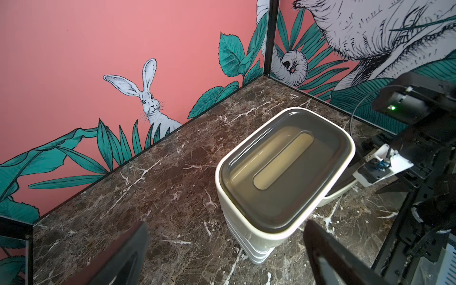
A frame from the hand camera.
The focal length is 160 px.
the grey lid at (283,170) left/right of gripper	Right.
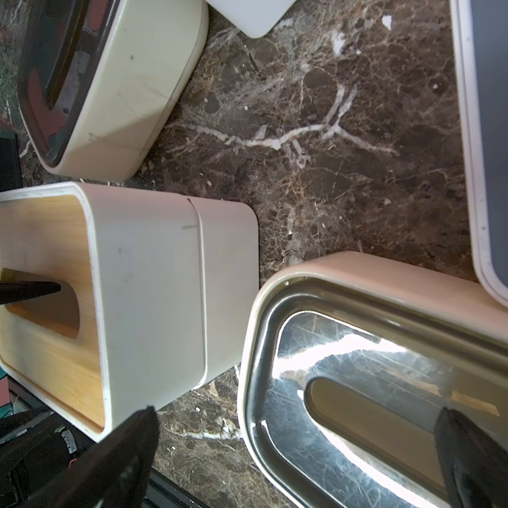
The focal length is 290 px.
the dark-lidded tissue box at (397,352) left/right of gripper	Right.
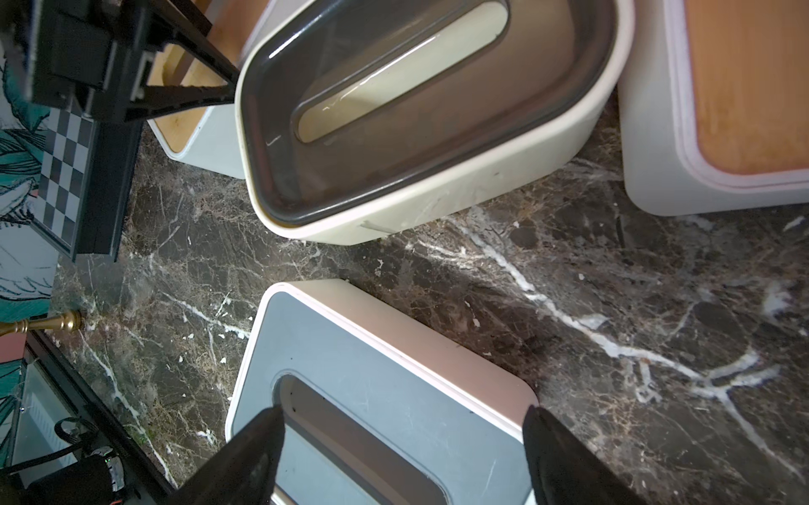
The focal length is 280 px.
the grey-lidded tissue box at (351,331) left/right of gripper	Left.
